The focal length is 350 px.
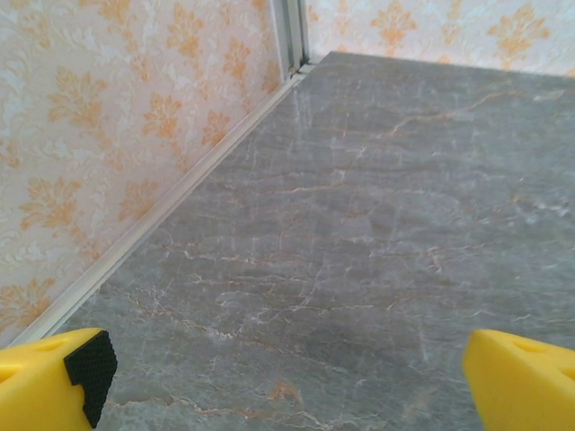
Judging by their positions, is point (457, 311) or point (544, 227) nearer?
point (457, 311)

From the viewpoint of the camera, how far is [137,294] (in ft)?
0.888

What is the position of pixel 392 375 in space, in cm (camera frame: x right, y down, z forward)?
(6.4, 9.4, 20.8)

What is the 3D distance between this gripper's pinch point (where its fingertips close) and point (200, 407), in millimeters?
150

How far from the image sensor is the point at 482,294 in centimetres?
23.4

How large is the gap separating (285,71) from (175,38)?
212 mm

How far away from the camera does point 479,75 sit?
1.366 feet

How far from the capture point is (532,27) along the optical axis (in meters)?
0.388

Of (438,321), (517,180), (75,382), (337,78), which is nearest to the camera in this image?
(75,382)

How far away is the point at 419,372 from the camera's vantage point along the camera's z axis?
207 mm

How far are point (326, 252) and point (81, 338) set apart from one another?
206 millimetres

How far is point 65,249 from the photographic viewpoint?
0.327 metres

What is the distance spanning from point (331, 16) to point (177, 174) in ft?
1.018

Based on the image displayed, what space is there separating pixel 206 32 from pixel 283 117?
12.9 centimetres

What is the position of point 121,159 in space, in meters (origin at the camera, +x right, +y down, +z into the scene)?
(-0.162, -0.057, 0.352)

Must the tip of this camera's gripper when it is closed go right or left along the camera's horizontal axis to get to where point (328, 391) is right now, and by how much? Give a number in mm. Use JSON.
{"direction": "right", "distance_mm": 25}

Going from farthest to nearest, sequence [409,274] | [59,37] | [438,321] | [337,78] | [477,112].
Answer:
[337,78] → [477,112] → [59,37] → [409,274] → [438,321]

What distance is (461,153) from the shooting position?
328 millimetres

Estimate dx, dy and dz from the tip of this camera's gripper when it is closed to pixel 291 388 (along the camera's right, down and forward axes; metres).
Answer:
(0.004, 0.068, 0.117)

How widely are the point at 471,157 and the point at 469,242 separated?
4.02 inches

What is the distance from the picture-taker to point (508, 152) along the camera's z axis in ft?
1.054

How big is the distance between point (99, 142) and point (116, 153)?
0.86 inches

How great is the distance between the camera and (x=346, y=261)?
0.265 meters

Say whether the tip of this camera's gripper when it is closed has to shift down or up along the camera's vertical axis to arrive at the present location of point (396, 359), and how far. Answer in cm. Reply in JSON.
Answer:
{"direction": "down", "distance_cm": 5.2}

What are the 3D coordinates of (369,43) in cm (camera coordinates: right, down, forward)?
(12.1, -24.2, 49.2)

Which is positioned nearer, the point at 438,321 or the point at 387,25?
the point at 438,321
